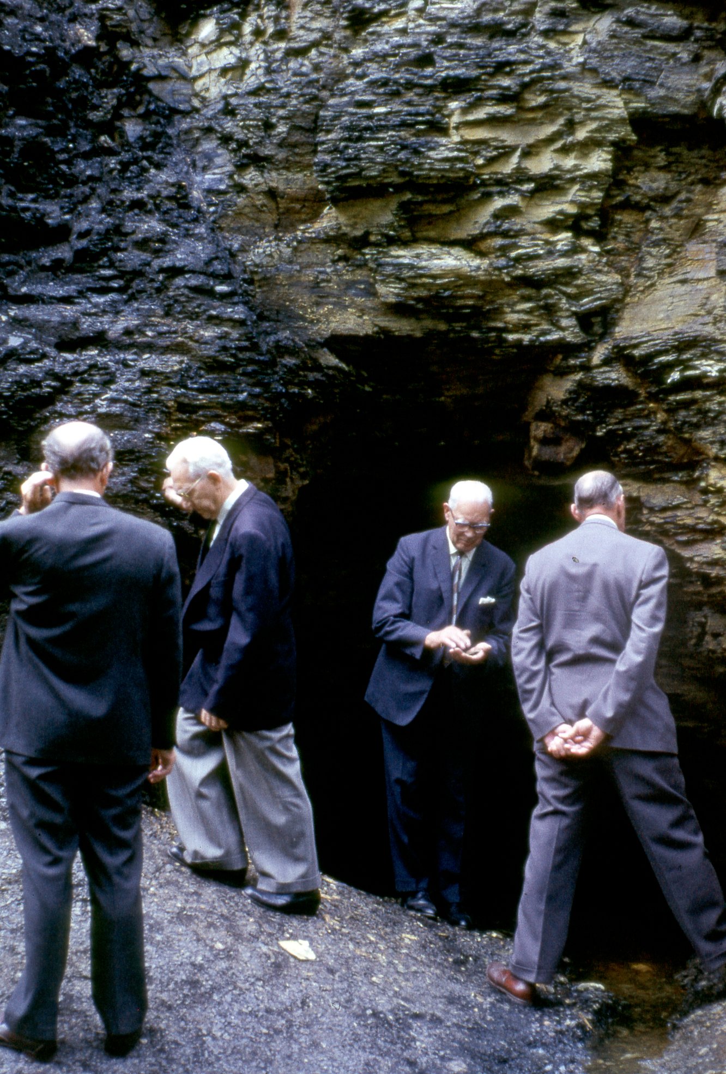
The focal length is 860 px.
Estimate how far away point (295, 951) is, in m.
3.812
